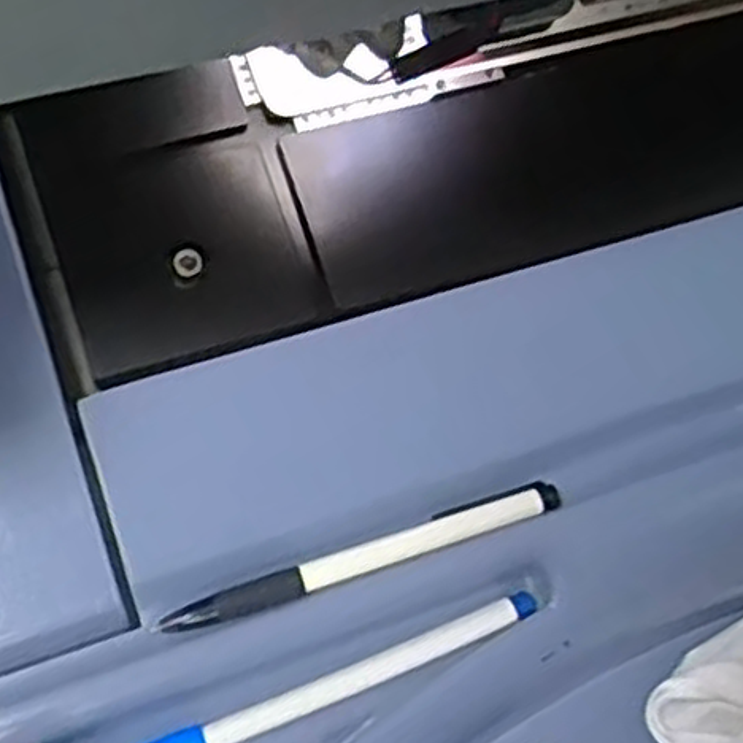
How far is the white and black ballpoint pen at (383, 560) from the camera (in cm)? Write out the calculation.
Edges: (160, 630), (559, 492)
Physical size across the line of sight ≈ 13.5 cm
Apparent size = √((559 − 160)² + (630 − 492)²) = 422 px
Focal length ≈ 1060 px
Distance from the camera = focal length × physical size ÷ apparent size = 1060 × 13.5 ÷ 422 = 33.9 cm
